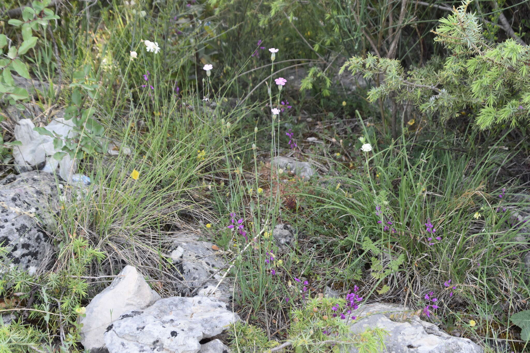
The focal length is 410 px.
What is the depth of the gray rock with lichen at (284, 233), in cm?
242.6
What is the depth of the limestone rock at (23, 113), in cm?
269.1
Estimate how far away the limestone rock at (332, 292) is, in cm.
212.1
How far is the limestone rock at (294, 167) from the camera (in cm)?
297.5
